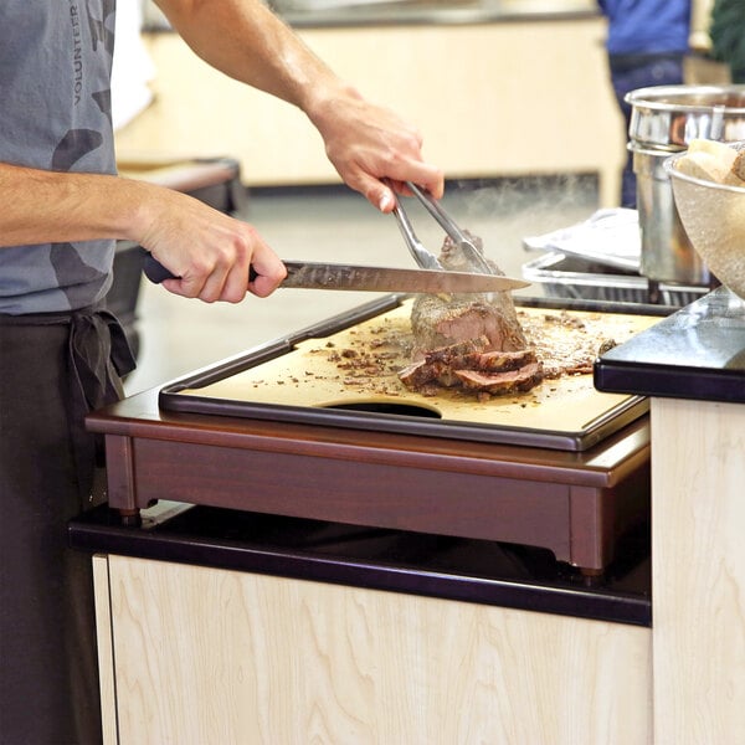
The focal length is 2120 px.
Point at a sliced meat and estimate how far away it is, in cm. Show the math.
Position in the image: (468, 338)
Edge pixels: (440, 253), (501, 391)
Span in pixels = √((501 - 440)² + (391 - 253)²) = 151 px
True span ≈ 16.2 cm
Distance from the camera = focal length × true span / span in pixels = 2120 × 16.2 / 151 = 227.4 cm
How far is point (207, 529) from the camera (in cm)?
223.8
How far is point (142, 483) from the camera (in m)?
2.19
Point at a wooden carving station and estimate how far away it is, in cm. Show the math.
Position in the image: (381, 476)
Edge pixels: (108, 451), (645, 505)
Span in pixels = √((645 - 108)² + (505 - 451)²) = 540 px
True span ≈ 52.8 cm
Distance from the camera = focal length × true span / span in pixels = 2120 × 52.8 / 540 = 207.3 cm
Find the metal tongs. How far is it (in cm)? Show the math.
Position in the image: (446, 225)
Edge pixels: (394, 198), (491, 273)
Span in pixels = √((491 - 394)² + (273 - 198)²) = 123 px
True span ≈ 14.1 cm
Distance from the camera = focal length × true span / span in pixels = 2120 × 14.1 / 123 = 243.0 cm
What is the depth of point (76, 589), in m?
2.35
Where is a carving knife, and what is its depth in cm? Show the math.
Position in the image: (370, 277)
Edge pixels: (147, 270), (527, 284)
Span in pixels = √((527 - 147)² + (284 - 270)²) = 380 px
True span ≈ 39.7 cm
Distance from the camera = focal length × true span / span in pixels = 2120 × 39.7 / 380 = 221.5 cm
